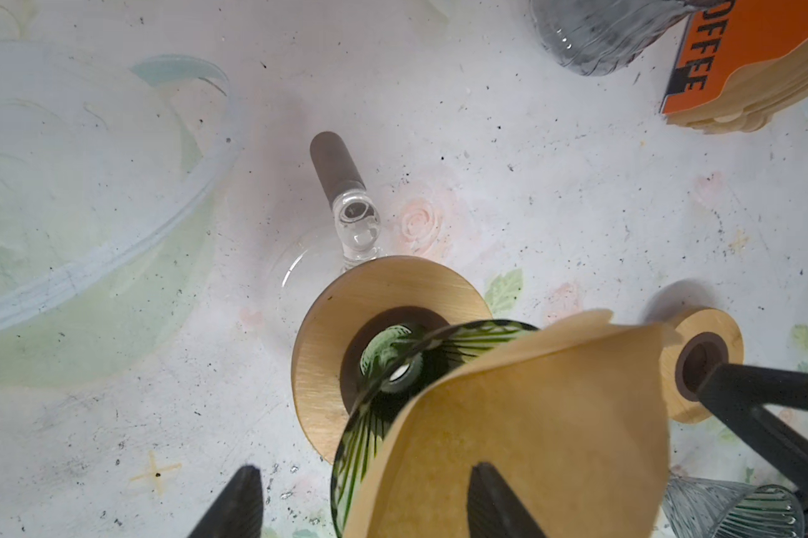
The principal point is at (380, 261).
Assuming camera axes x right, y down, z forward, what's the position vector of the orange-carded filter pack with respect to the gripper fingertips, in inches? (11.3, -7.7, 7.4)
